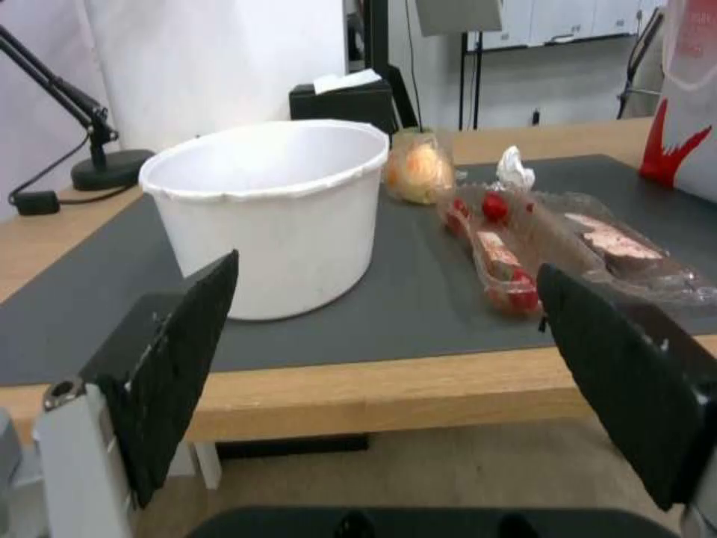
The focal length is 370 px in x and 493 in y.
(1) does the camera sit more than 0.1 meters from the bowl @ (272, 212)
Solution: yes
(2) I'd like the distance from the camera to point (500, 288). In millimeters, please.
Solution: 281 millimeters
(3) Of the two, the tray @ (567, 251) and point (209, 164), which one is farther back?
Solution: point (209, 164)
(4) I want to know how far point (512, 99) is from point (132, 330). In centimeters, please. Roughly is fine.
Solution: 335 centimeters
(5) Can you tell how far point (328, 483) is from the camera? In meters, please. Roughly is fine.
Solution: 1.19 meters
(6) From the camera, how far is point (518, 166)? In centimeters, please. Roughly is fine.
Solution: 49 centimeters
